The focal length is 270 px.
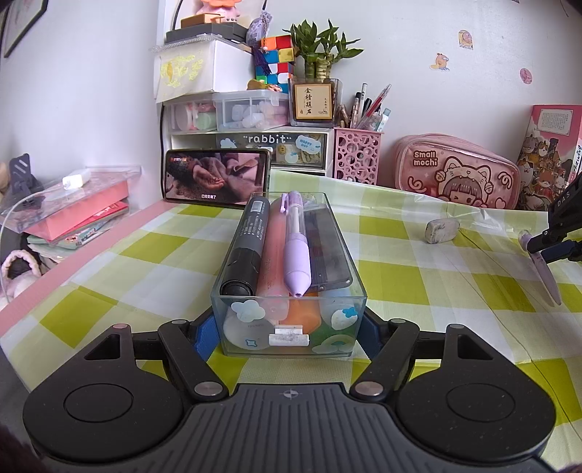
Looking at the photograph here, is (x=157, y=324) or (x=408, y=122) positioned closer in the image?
(x=157, y=324)

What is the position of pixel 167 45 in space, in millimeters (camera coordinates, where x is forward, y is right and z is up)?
(242, -151, 248)

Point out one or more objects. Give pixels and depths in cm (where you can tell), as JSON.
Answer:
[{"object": "dark flat case", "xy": [325, 247], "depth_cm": 15.3}, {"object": "clear stationery box", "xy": [288, 329]}, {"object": "pink pen cup", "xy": [358, 154], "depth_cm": 38.6}, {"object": "pink tube", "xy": [273, 254], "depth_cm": 14.4}, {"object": "phone", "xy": [218, 179], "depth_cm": 33.1}, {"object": "black marker", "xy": [247, 245], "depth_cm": 14.3}]

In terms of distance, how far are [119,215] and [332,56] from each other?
1.676ft

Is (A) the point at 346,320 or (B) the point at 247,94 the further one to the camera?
(B) the point at 247,94

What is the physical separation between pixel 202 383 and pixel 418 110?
475mm

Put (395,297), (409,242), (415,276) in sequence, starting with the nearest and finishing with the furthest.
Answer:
(395,297), (415,276), (409,242)

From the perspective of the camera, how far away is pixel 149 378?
61 mm

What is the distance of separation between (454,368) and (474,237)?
11.01 inches

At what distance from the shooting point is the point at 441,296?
7.14 inches

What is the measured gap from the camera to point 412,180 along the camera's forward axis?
359mm

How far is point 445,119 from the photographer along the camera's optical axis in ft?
1.221

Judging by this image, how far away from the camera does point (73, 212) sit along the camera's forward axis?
383mm

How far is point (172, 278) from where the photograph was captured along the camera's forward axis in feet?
0.653

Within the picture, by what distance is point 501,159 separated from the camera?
1.000 ft

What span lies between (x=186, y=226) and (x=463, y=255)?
299 millimetres

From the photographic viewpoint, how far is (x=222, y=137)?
32.5cm

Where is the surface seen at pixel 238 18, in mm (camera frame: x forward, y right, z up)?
(335, -88, 385)
